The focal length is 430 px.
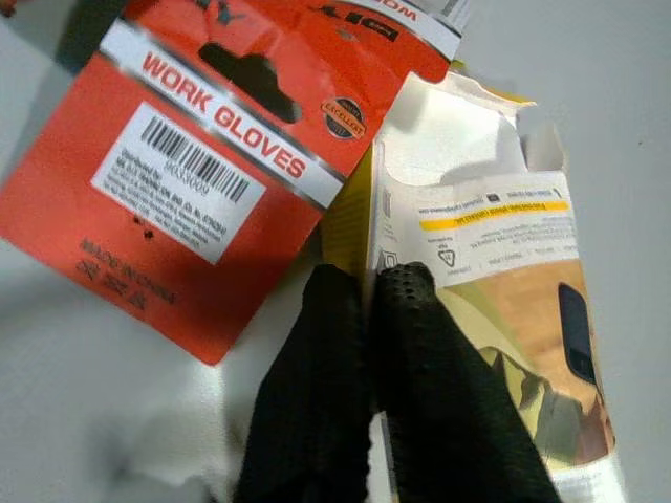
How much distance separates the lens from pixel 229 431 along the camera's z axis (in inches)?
4.09

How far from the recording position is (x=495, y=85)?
174 mm

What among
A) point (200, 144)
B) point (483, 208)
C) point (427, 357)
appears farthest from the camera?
point (483, 208)

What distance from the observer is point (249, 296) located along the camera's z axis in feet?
0.308

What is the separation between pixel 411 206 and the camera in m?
0.120

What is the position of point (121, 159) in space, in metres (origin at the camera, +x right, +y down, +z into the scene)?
(-0.044, -0.018, 0.088)

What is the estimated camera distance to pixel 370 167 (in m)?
0.099

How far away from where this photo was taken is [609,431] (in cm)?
11.2

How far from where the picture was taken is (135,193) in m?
0.088

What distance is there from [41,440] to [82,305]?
0.028 meters

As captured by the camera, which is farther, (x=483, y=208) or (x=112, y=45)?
(x=483, y=208)

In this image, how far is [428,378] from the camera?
0.204ft

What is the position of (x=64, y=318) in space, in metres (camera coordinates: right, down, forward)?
(-0.058, 0.015, 0.090)

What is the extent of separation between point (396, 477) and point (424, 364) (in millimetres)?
21

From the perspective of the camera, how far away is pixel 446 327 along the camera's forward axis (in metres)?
0.073

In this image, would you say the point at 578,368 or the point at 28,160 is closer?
the point at 28,160

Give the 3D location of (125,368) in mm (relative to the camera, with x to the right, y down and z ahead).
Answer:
(-47, 27, 95)

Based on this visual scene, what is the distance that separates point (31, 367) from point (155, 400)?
0.084 ft

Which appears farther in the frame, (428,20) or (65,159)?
(428,20)

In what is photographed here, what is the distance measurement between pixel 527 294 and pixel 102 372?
109 mm

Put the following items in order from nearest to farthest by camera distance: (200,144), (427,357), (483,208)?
(427,357) → (200,144) → (483,208)

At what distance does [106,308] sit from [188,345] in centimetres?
2.1

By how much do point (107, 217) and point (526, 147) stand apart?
16.5 cm
